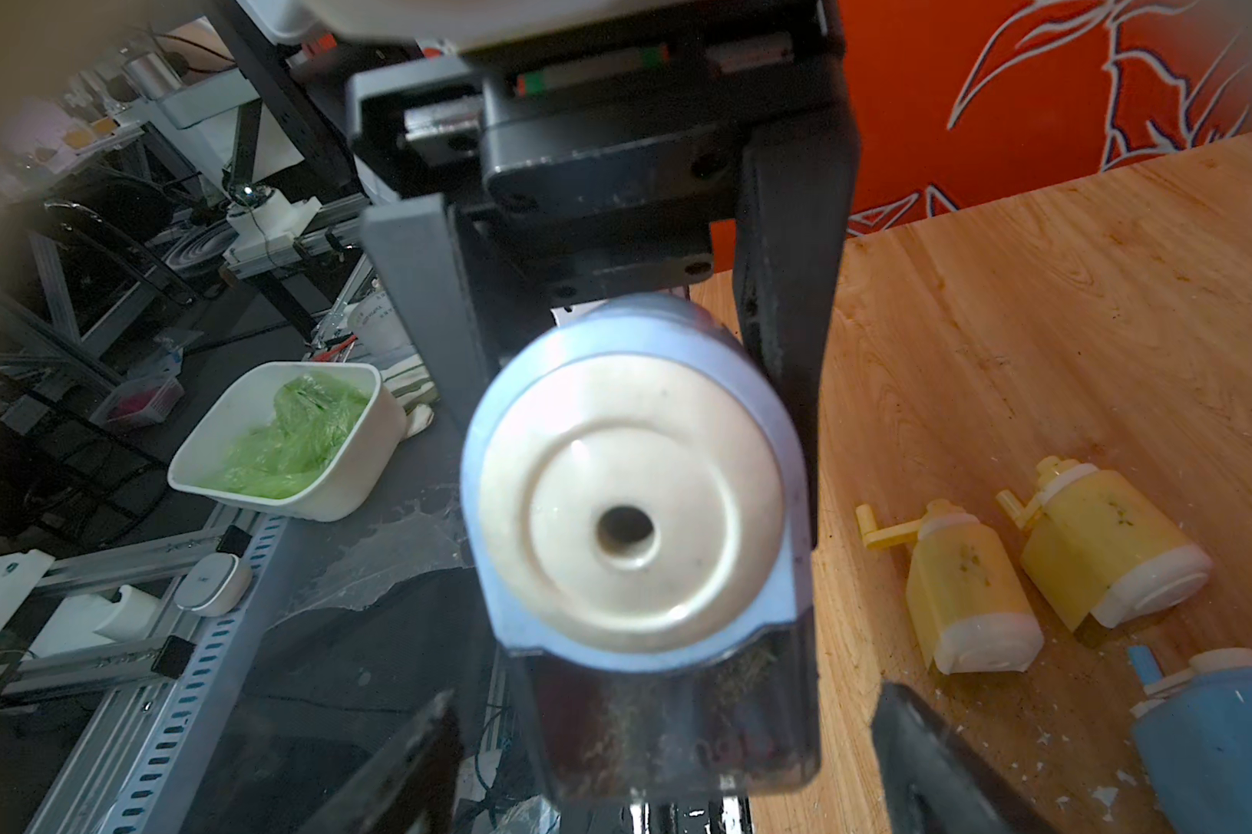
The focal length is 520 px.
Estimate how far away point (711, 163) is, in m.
0.101
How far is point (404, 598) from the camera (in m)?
0.458
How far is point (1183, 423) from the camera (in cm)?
37.9
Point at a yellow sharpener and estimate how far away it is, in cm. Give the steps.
Pixel: (1110, 562)
Edge pixels: (1038, 588), (1150, 502)
Span in the image = √((1150 - 1038)² + (588 - 502)²) = 141 px
True span ≈ 8.0 cm
Distance from the camera = focal length × true span / span in the image = 520 × 8.0 / 141 = 29.5 cm
